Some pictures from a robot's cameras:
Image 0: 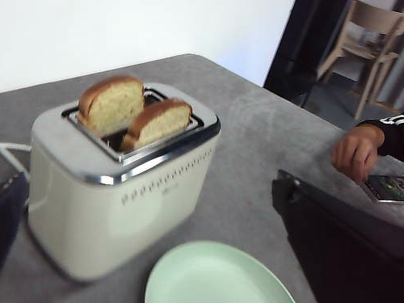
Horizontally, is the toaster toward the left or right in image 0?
left

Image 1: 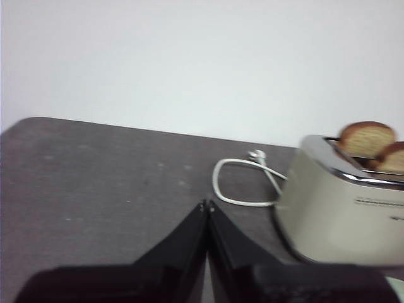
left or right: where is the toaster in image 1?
right

